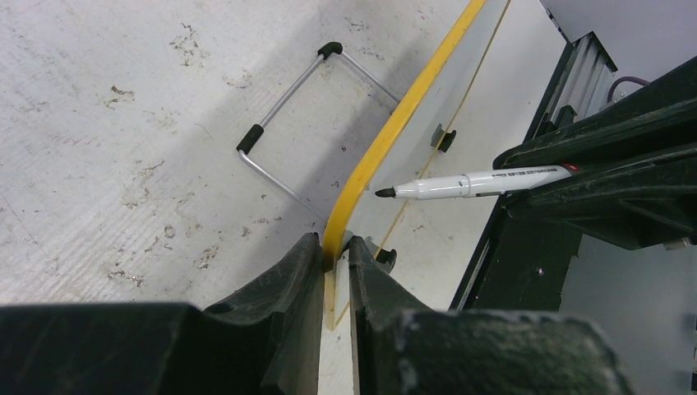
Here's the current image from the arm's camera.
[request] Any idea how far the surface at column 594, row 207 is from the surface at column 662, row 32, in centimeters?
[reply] 70.6
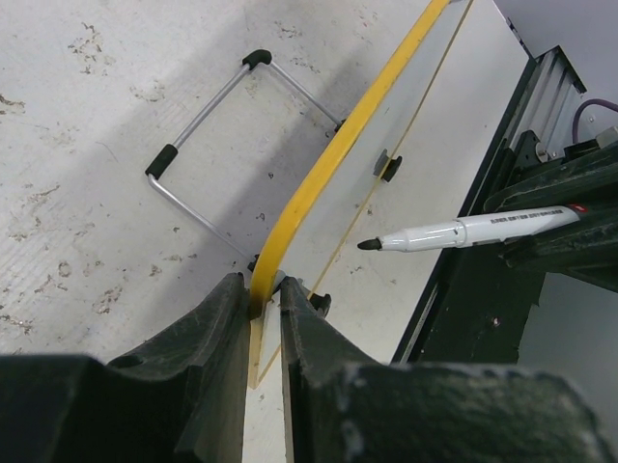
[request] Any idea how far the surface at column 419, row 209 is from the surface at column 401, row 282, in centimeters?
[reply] 8.3
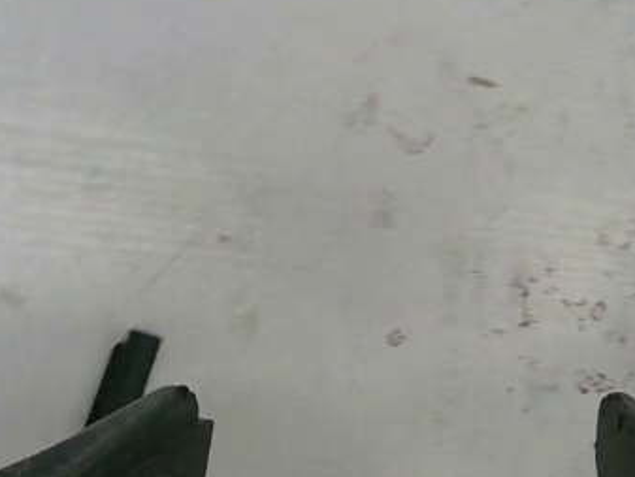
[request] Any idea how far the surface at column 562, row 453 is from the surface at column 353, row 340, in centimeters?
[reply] 11.3
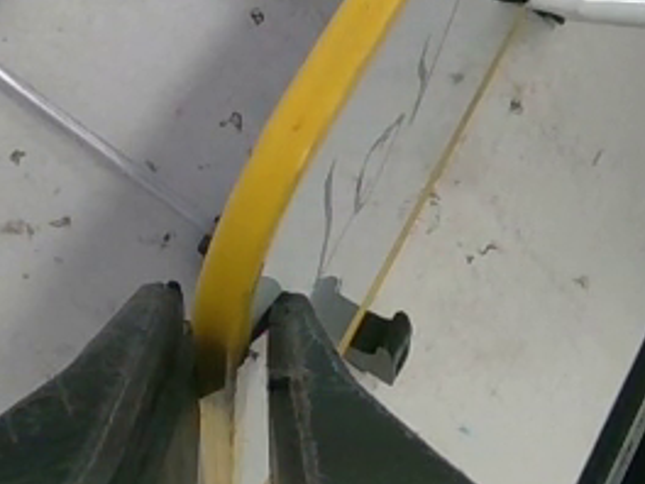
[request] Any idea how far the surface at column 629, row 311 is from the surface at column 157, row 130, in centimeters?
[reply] 19.9
